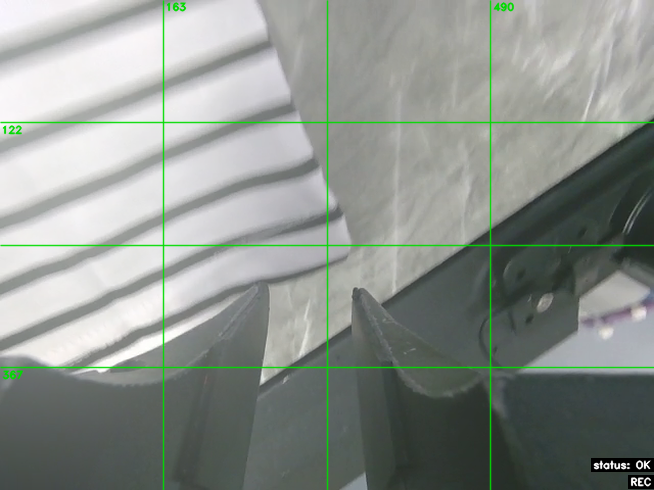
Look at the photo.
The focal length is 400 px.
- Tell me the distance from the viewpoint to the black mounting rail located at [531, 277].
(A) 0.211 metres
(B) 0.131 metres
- A
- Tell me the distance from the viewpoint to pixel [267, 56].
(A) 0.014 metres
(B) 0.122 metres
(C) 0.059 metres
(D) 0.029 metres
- B
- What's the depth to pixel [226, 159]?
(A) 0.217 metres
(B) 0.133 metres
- B
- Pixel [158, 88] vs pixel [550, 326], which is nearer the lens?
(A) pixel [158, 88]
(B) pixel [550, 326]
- A
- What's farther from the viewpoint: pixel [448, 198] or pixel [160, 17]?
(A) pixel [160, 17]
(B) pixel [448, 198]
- B
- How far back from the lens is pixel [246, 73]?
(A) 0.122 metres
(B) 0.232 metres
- A
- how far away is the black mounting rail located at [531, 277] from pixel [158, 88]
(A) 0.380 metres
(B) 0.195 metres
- B
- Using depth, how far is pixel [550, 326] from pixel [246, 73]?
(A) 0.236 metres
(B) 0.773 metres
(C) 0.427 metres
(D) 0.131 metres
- A
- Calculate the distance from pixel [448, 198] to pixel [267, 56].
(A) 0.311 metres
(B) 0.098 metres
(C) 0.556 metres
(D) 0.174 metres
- B
